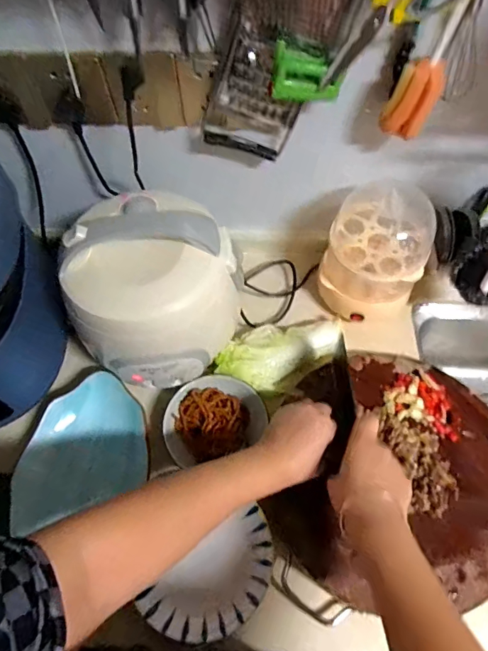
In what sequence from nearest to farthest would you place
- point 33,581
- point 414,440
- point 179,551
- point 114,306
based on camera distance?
point 33,581, point 179,551, point 114,306, point 414,440

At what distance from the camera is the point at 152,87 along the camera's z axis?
52.0cm

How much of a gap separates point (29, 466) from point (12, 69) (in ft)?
1.60

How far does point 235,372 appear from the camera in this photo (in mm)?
620

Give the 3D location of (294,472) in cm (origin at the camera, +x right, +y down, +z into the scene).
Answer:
(5.4, 15.7, 46.8)

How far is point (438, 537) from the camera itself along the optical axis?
0.51 metres

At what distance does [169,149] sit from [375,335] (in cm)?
41.0

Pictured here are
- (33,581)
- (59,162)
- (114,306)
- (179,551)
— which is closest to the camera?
(33,581)

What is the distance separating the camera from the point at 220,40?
47.7cm

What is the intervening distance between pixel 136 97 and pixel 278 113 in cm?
17.2

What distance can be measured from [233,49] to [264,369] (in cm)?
39.5

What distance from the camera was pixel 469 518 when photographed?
1.697 feet

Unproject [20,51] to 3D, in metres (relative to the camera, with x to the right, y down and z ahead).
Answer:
(-0.252, -0.309, 0.496)

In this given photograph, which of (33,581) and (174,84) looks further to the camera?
(174,84)

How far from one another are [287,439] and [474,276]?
0.32 m

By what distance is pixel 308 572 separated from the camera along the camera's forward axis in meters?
0.51

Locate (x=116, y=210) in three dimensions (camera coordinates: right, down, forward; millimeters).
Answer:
(-158, -142, 545)

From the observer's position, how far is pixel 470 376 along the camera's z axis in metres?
0.90

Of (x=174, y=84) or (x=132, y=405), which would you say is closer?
(x=174, y=84)

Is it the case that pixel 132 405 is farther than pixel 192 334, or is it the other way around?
pixel 132 405

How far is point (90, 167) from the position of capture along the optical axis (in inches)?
25.29

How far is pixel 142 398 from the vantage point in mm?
650

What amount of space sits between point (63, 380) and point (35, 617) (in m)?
0.42
